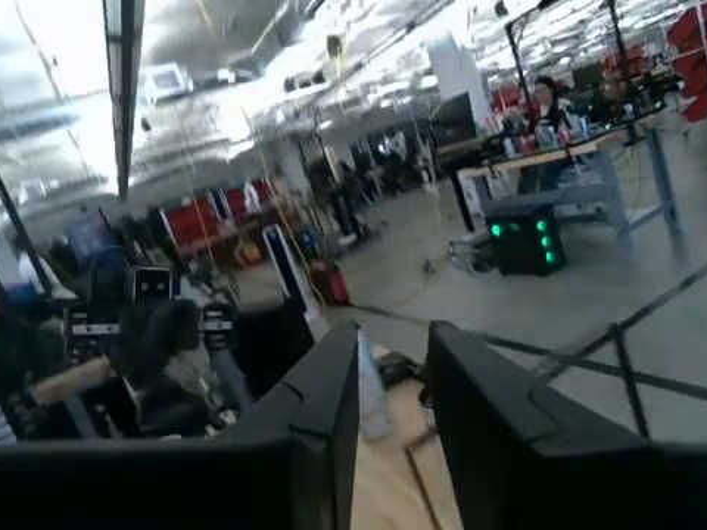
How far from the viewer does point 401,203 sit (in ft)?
15.553

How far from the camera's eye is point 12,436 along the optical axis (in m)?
1.771

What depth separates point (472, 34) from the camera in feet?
13.350

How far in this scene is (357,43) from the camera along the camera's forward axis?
14.781 feet

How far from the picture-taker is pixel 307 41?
442.4 centimetres

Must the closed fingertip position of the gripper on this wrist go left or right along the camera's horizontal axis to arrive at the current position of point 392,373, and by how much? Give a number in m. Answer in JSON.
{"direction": "right", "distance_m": 0.058}

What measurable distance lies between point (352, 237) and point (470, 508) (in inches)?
179.89

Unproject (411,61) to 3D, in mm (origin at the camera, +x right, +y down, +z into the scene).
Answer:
(560, -1972, 4617)

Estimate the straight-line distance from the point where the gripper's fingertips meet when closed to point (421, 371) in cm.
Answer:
70.8

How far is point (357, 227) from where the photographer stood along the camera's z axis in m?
4.659

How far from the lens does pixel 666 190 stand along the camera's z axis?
11.918ft

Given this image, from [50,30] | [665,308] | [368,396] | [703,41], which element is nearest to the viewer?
[368,396]

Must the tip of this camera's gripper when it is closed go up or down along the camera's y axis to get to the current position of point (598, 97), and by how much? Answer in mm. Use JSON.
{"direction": "up", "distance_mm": 1176}

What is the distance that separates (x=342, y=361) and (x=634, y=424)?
6.583 ft

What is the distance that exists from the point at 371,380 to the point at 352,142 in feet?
13.817

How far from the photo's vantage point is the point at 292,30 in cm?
431.4

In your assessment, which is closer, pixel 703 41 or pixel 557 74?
pixel 557 74

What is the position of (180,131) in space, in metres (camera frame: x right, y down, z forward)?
(-1.509, -1.160, 4.125)

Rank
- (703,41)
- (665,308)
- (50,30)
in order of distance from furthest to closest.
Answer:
(703,41) > (50,30) > (665,308)

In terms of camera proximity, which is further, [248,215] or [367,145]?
[367,145]

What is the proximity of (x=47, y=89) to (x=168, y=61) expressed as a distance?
957 mm

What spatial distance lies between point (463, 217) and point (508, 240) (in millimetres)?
724

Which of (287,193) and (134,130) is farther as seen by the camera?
(287,193)

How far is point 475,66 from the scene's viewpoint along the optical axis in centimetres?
411.0

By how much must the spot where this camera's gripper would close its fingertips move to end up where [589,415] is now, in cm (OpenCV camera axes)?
(2.3, 0.2, -4.4)

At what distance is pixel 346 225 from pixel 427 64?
5.719 ft

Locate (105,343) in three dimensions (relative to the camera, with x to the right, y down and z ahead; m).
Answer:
(-0.275, 0.087, 0.521)
